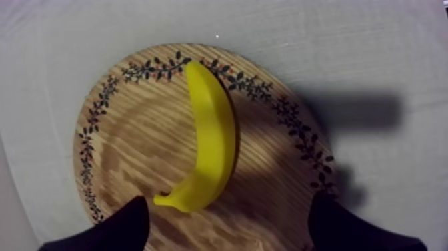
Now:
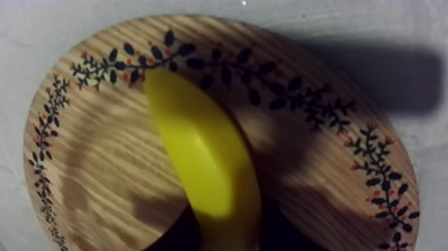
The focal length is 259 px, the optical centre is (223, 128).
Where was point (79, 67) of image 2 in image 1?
[126, 70]
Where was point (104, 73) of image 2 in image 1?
[142, 73]
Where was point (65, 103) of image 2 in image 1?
[114, 92]
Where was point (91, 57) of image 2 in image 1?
[134, 65]
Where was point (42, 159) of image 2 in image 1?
[90, 132]
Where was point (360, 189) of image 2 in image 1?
[286, 138]
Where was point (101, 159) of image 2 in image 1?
[134, 128]
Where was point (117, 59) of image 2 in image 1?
[150, 66]
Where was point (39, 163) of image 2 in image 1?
[87, 135]
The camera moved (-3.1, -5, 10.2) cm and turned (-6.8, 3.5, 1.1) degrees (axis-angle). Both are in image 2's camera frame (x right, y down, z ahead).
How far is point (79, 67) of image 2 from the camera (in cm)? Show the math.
In image 1: (126, 70)
Lens distortion: too large to triangulate
Depth by eye ≈ 13.5 cm
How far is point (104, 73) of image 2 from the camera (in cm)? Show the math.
In image 1: (142, 73)
Lens distortion: too large to triangulate
Depth by eye ≈ 13.3 cm
